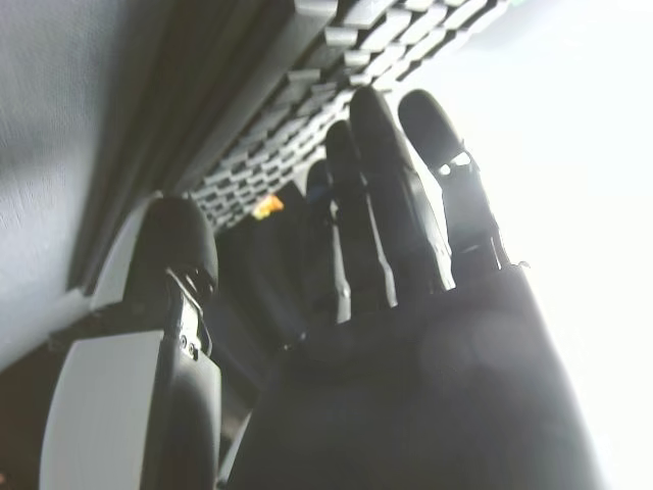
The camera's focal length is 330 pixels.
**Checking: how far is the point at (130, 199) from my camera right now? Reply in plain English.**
The point at (130, 199) is at a depth of 6.0 inches.

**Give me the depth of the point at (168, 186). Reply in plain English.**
The estimated depth of the point at (168, 186) from the camera is 5.7 inches.

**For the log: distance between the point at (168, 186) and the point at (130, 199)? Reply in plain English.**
The actual distance between the point at (168, 186) and the point at (130, 199) is close to 0.9 inches.

